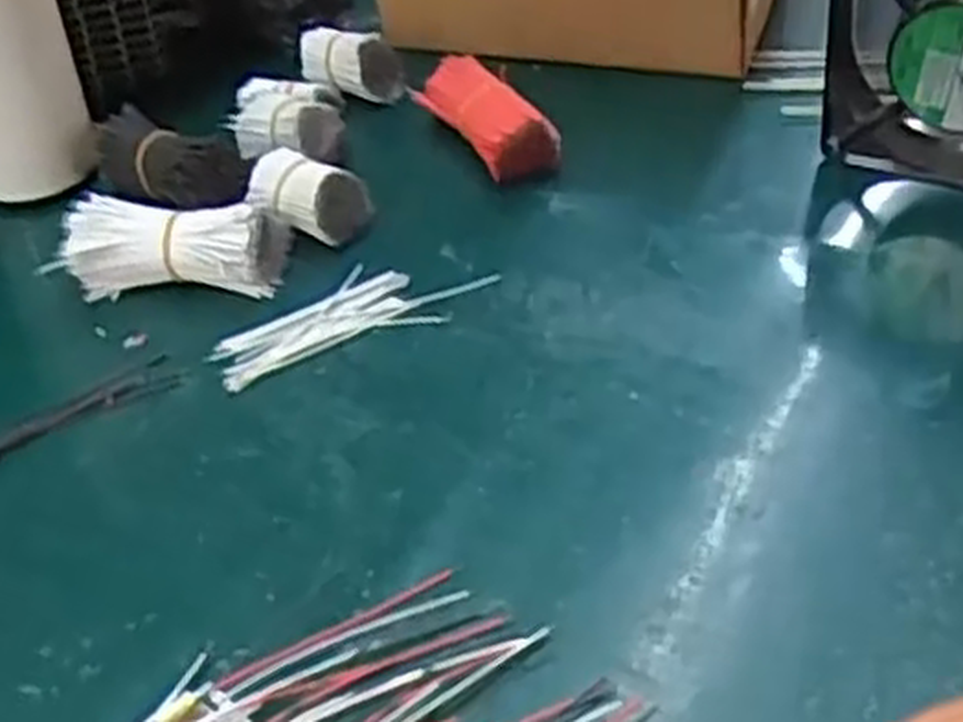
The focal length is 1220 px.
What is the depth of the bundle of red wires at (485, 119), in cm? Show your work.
Edges: (441, 58), (553, 170)
Actual size ~ 8.0 cm
Apparent size = sqrt((553 - 441)**2 + (170 - 58)**2) = 158 px
Distance from the camera = focal length * actual size / apparent size = 1220 * 8.0 / 158 = 61.8 cm
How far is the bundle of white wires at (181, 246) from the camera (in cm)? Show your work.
Edges: (59, 245), (287, 260)
Actual size ~ 10.1 cm
Apparent size = sqrt((287 - 59)**2 + (260 - 245)**2) = 228 px
Distance from the camera = focal length * actual size / apparent size = 1220 * 10.1 / 228 = 54.0 cm
